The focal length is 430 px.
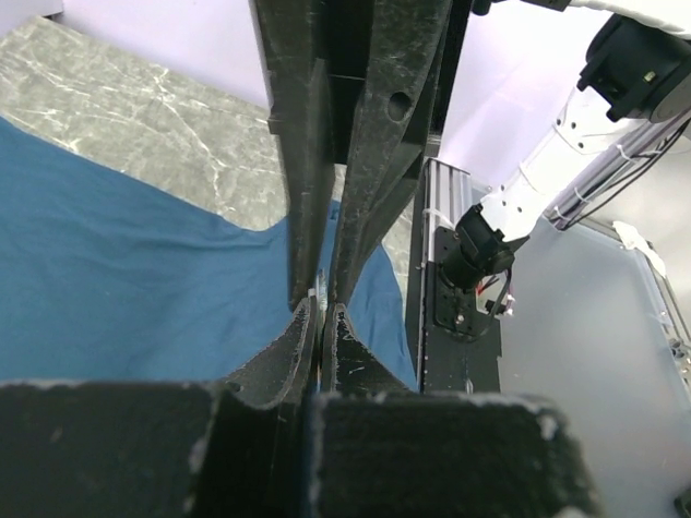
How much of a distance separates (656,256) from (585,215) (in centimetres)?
24.8

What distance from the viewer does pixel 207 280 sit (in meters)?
0.524

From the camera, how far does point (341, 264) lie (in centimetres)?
15.2

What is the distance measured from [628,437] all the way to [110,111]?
2.974 feet

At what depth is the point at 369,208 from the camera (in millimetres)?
150

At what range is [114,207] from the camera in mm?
537

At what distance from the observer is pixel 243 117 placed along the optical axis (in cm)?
73.9

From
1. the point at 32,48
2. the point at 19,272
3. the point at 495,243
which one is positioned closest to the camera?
the point at 19,272

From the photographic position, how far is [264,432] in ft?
0.147

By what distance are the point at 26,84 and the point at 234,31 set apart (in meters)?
0.324

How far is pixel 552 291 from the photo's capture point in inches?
29.81

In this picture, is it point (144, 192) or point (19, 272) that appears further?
point (144, 192)

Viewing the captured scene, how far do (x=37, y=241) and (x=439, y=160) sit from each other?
69.1cm

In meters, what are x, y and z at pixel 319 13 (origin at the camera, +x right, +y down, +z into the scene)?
(-0.008, -0.074, 0.129)

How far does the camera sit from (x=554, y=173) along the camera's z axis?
1.550ft

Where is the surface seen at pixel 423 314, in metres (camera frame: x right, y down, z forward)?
(0.112, 0.080, 0.619)

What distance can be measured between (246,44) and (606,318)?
0.805 metres

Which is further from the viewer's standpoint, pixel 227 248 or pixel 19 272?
pixel 227 248

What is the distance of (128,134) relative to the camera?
62.0 cm

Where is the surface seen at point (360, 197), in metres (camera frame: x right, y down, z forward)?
(0.005, -0.021, 0.147)

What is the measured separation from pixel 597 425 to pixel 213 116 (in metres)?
0.764

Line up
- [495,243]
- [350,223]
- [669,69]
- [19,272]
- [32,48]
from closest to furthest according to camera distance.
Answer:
[350,223]
[669,69]
[19,272]
[495,243]
[32,48]
